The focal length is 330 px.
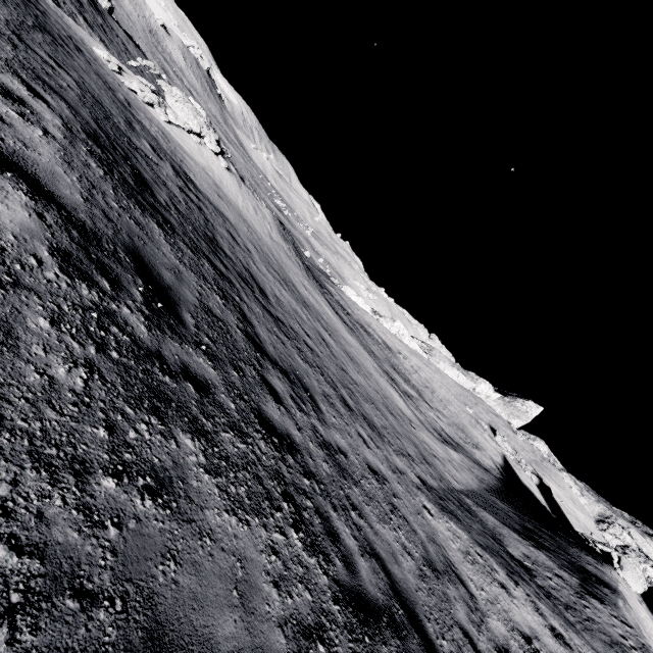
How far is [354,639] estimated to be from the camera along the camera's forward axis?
3164mm

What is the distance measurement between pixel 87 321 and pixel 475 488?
18.7 metres

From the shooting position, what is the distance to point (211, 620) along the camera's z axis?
79.4 inches

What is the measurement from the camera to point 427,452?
14.5m

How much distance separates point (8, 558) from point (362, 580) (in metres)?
3.88

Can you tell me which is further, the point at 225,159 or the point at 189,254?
the point at 225,159

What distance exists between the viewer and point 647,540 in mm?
35312

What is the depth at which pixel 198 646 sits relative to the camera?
1855 millimetres

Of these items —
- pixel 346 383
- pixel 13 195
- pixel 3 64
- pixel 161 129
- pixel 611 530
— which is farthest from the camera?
pixel 611 530

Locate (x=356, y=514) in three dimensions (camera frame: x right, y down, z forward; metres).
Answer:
(0.49, 3.04, 5.28)

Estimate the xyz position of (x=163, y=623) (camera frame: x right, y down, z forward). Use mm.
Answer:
(-883, 1614, 1771)

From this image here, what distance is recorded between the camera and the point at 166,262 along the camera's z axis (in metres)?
4.95

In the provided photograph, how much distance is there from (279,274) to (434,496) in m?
10.1

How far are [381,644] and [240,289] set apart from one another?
6.60 meters

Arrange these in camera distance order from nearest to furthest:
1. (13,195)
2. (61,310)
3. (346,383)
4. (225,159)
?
1. (61,310)
2. (13,195)
3. (346,383)
4. (225,159)

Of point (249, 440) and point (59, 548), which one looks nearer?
point (59, 548)

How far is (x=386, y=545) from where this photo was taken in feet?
18.3

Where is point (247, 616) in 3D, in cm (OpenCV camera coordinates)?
(-55, 201, 226)

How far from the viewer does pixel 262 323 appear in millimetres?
7543

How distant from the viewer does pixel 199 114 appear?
17984 mm

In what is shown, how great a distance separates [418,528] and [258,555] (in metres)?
6.31

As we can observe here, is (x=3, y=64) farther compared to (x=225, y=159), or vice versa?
(x=225, y=159)

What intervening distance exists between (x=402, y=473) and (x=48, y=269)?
962 centimetres
